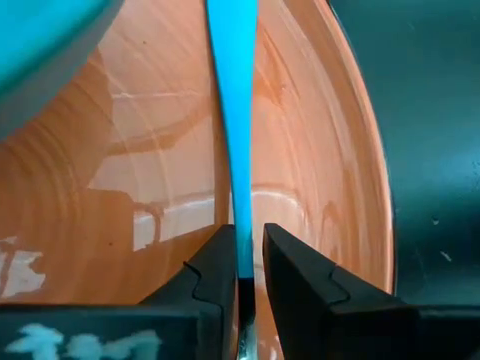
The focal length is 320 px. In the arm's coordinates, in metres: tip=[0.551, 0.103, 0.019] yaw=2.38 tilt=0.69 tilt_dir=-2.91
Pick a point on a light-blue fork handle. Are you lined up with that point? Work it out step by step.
Light-blue fork handle: at (230, 130)
Where the gripper would land if it went straight down: (247, 235)
Offset right in the picture ~ -0.010 m
Offset up in the picture ~ 0.035 m
Picture right, in the arm's axes = (cos(yaw), sin(yaw)) = (cos(2.38), sin(2.38)) = (-0.724, 0.690)
Picture up, in the arm's axes = (-sin(yaw), cos(yaw)) = (-0.690, -0.724)
Move = offset right * picture right + offset up * picture up = -0.010 * (-0.724, 0.690) + 0.035 * (-0.690, -0.724) = (-0.017, -0.032) m
Goal = tip + move = (0.551, 0.103) + (-0.017, -0.032) = (0.534, 0.071) m
Distance to move = sqrt((-0.017)**2 + (-0.032)**2) = 0.036 m
Lined up (within 0.02 m)? 0.036 >= 0.02, so no
